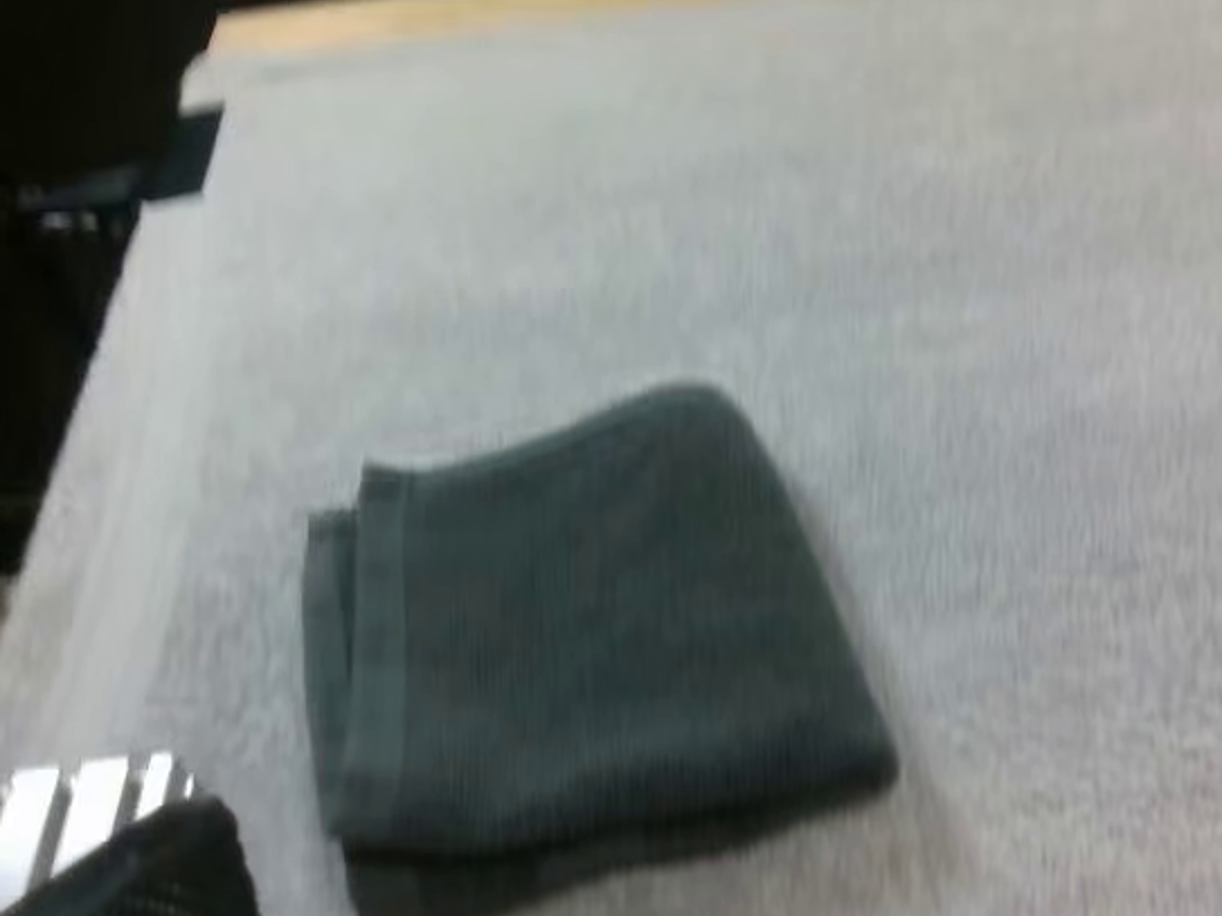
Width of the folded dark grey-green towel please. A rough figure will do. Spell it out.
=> one hundred forty millimetres
